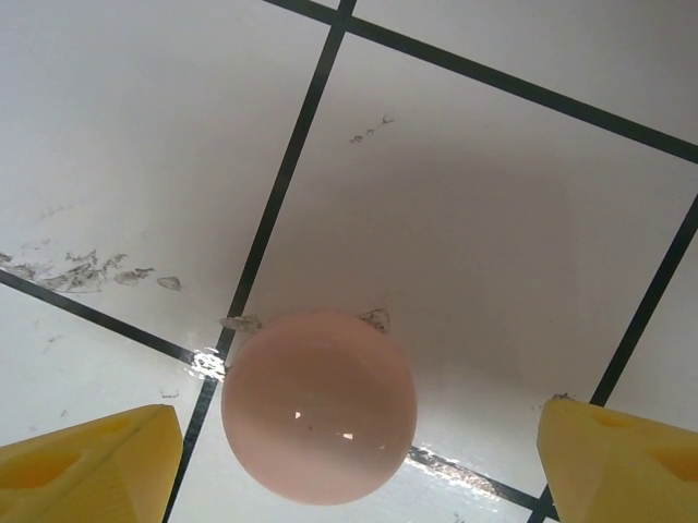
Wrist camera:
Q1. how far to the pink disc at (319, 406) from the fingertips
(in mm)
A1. 16

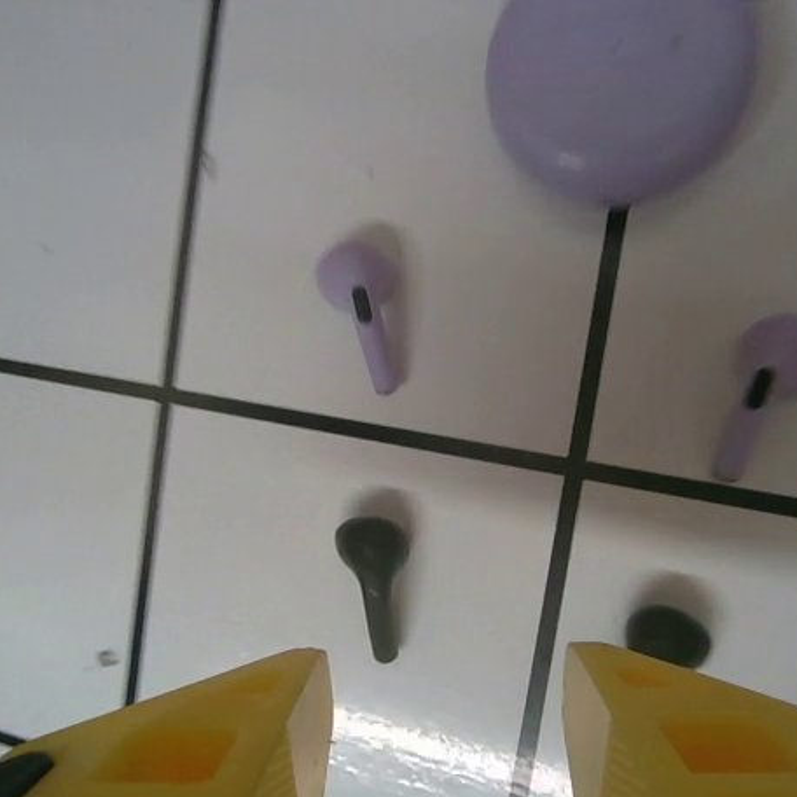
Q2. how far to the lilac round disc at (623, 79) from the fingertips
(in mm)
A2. 105

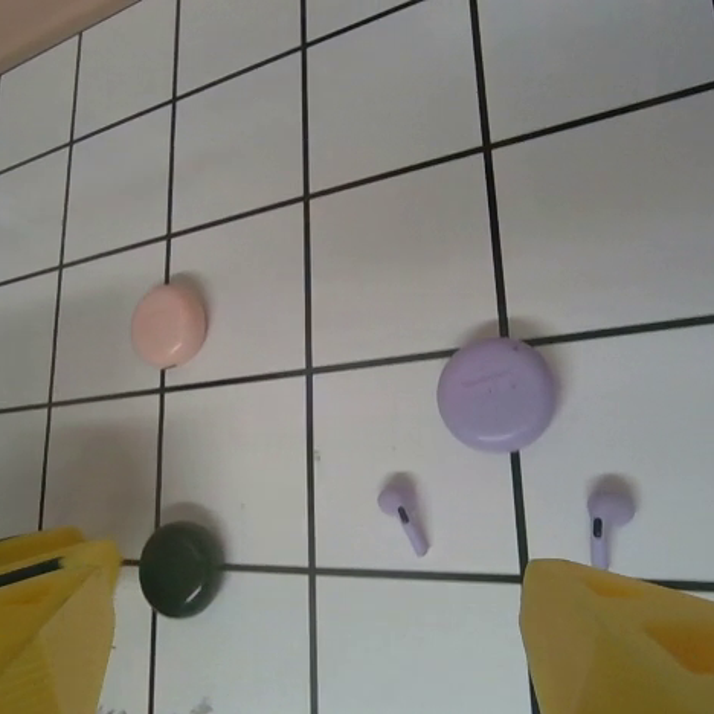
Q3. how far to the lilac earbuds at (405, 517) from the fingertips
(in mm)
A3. 179

